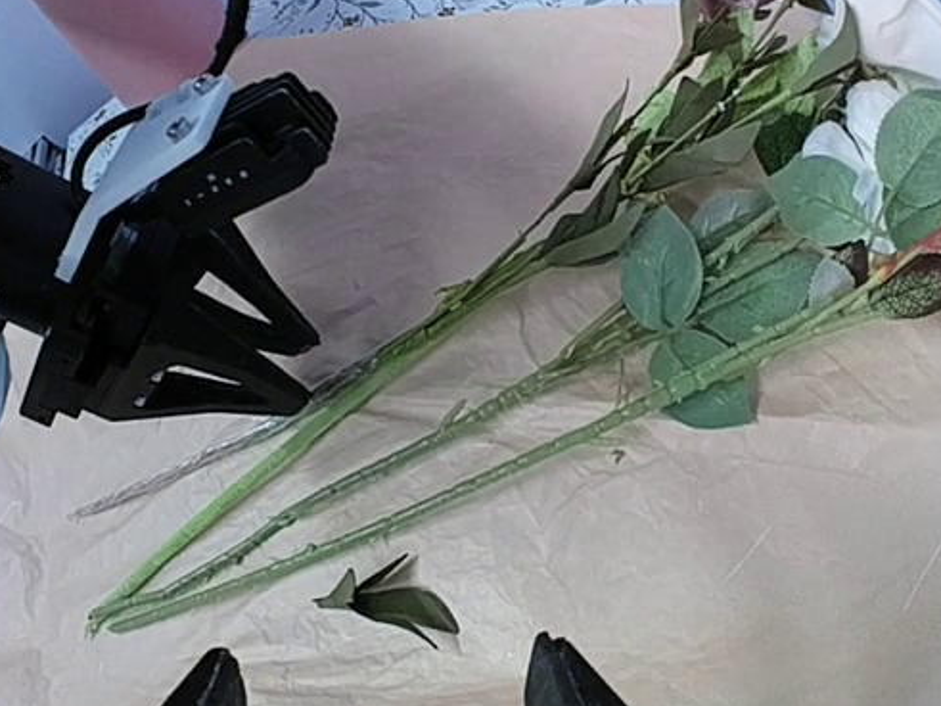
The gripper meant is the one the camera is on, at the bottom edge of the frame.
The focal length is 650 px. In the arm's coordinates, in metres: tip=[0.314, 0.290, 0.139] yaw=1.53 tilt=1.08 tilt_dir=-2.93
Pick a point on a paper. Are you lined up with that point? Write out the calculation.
Paper: at (773, 584)
Spot straight below the gripper: (553, 692)
Gap right in the image ~ 0.076 m
Gap up in the image ~ 0.020 m
Image right, in the arm's axes = (cos(yaw), sin(yaw)) = (cos(1.53), sin(1.53)) = (0.041, 0.999)
Image up, in the arm's axes = (-sin(yaw), cos(yaw)) = (-0.999, 0.041)
Move = gap right * image right + gap up * image up = 0.076 * (0.041, 0.999) + 0.020 * (-0.999, 0.041) = (-0.017, 0.077) m
Target = tip + move = (0.314, 0.290) + (-0.017, 0.077) = (0.297, 0.367) m
Length of the move = sqrt((-0.017)**2 + 0.077**2) = 0.079 m
Lined up (within 0.02 m)? 0.079 >= 0.02, so no
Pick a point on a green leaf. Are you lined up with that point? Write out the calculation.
Green leaf: at (664, 263)
Spot straight below the gripper: (553, 692)
Gap right in the image ~ 0.066 m
Gap up in the image ~ 0.132 m
Image right, in the arm's axes = (cos(yaw), sin(yaw)) = (cos(1.53), sin(1.53)) = (0.041, 0.999)
Image up, in the arm's axes = (-sin(yaw), cos(yaw)) = (-0.999, 0.041)
Move = gap right * image right + gap up * image up = 0.066 * (0.041, 0.999) + 0.132 * (-0.999, 0.041) = (-0.129, 0.071) m
Target = tip + move = (0.314, 0.290) + (-0.129, 0.071) = (0.185, 0.361) m
Length of the move = sqrt((-0.129)**2 + 0.071**2) = 0.147 m
Lined up (within 0.02 m)? 0.147 >= 0.02, so no
